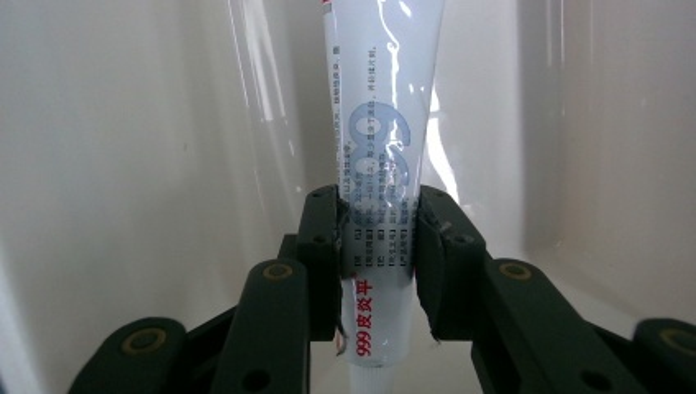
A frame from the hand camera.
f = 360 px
The distance from the camera to the point at (217, 110) is 17.0 cm.
The point at (650, 301) appears at a camera distance of 19.2 cm.
The camera depth at the point at (632, 32) is 15.7 cm.
The distance from the camera to the point at (524, 132) is 17.2 cm.
In this image, the depth of the point at (440, 91) is roughly 16.8 cm.
The point at (202, 171) sits 17.6 cm from the camera.
The picture puts the point at (508, 253) at a depth of 18.5 cm.
